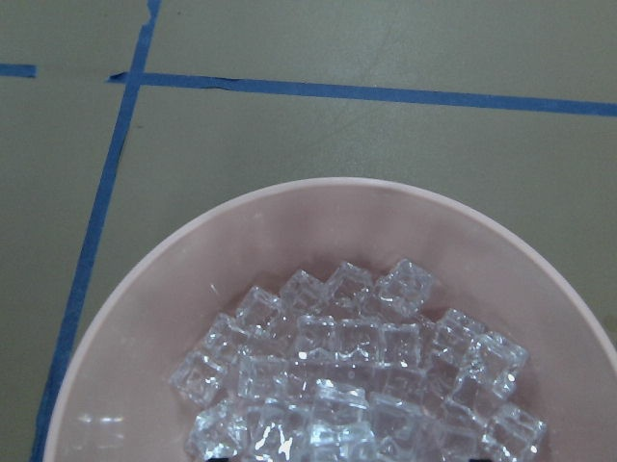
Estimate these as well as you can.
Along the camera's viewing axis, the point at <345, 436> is 0.193 meters out.
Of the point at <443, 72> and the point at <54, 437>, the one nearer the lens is the point at <54, 437>.
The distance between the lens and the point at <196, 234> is 0.176 meters.
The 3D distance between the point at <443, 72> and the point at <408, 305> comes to 0.176 meters.
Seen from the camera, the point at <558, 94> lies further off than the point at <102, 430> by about 0.129 meters.
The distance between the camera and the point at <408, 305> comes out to 0.217 meters.
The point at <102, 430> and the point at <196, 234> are 0.084 meters apart.
